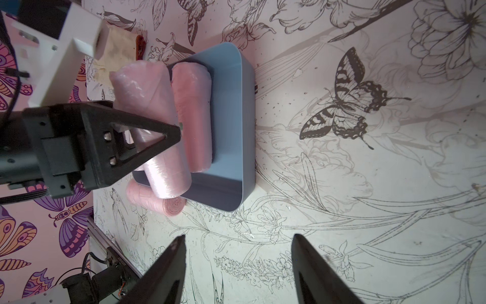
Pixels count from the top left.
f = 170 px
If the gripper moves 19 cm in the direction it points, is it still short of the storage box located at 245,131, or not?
No.
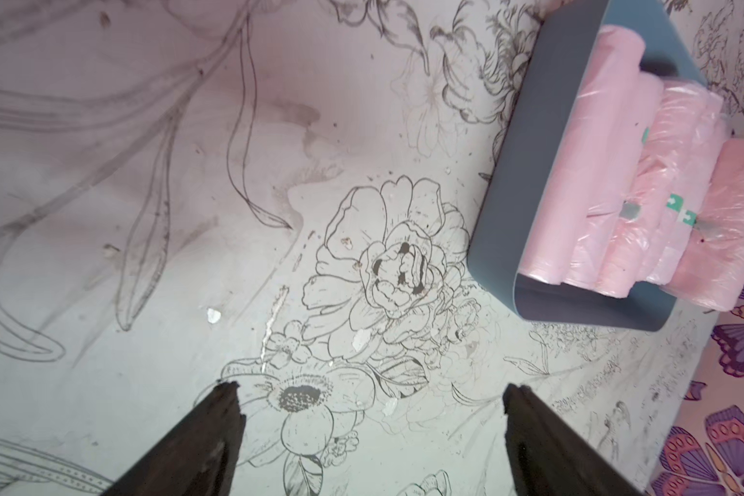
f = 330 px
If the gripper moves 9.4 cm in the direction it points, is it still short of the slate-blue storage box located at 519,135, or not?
Yes.
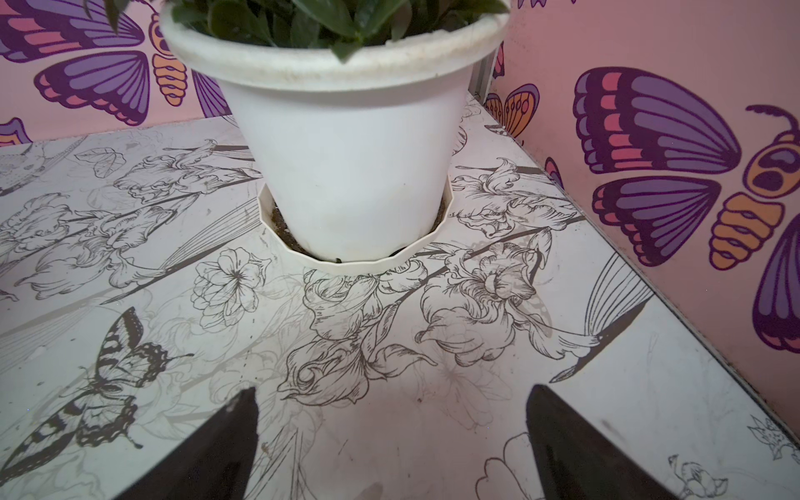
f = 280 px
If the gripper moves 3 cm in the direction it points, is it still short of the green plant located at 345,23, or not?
Yes.
